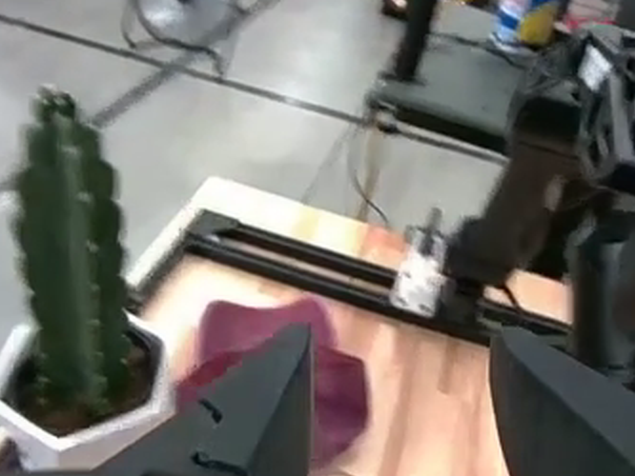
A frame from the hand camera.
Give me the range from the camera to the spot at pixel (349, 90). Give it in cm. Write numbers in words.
Three hundred fifty centimetres
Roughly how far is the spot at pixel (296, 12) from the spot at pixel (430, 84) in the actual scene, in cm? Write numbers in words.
Three hundred sixty-one centimetres
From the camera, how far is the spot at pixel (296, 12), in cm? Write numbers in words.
Four hundred forty-one centimetres
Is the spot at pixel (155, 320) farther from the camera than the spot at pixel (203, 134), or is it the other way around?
The spot at pixel (203, 134)
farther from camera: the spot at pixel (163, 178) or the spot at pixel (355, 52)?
The spot at pixel (355, 52)
